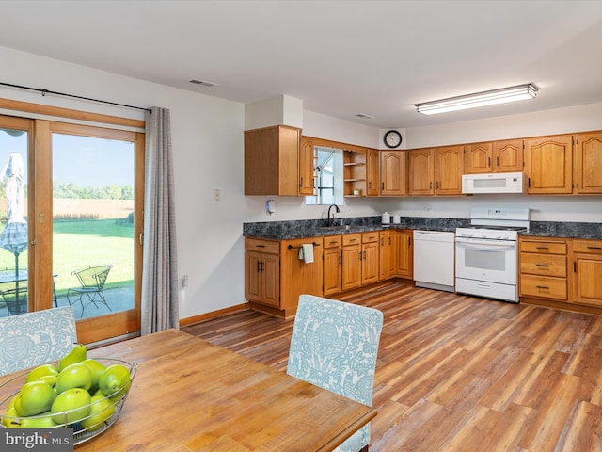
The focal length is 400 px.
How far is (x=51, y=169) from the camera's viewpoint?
3346mm

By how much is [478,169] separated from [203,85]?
3884 mm

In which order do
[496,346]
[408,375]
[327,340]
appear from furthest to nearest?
[496,346] → [408,375] → [327,340]

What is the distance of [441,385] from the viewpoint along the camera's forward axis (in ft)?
9.41

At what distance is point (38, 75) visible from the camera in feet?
10.5

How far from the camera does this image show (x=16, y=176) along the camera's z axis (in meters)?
3.18

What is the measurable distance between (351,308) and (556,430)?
1.67 meters

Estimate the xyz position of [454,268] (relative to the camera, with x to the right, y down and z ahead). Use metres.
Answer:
(2.16, 0.60, 5.59)

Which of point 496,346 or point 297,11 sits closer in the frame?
point 297,11

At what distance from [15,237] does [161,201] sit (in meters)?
1.17

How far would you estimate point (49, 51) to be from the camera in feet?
10.2

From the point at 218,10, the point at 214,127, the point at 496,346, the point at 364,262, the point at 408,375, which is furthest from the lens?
the point at 364,262

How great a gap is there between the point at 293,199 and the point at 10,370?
13.3 feet

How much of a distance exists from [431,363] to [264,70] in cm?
289

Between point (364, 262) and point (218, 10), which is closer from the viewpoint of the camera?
point (218, 10)

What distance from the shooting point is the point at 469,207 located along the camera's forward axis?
6.01 meters

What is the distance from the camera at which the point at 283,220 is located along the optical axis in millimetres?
5227

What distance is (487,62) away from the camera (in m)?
3.36

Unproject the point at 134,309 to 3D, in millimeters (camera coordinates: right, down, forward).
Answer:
(-1650, 823, 3924)

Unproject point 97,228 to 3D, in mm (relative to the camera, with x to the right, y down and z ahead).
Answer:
(-1889, 22, 3682)

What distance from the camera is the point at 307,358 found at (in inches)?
66.2

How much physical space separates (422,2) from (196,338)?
7.37 feet

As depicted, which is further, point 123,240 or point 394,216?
point 394,216
